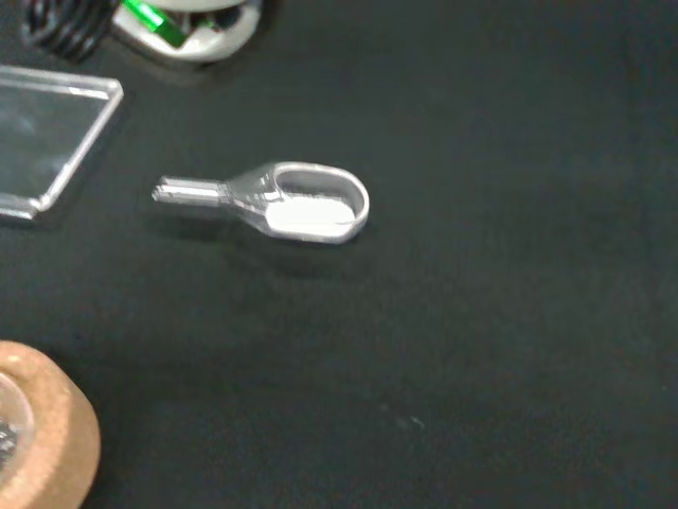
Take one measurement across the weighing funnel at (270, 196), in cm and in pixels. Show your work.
True size ~ 10.5 cm
Edges: (159, 182), (368, 210)
Size in the image = sqrt((368 - 159)**2 + (210 - 182)**2) = 211 px
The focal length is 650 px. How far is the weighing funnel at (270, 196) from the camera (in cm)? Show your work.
Distance = focal length * true size / size in the image = 650 * 10.5 / 211 = 32.3 cm
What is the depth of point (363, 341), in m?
0.279
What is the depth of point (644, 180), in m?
0.322
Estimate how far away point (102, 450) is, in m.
0.257
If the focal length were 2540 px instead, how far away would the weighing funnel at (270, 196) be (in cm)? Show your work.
Distance = focal length * true size / size in the image = 2540 * 10.5 / 211 = 126.4 cm
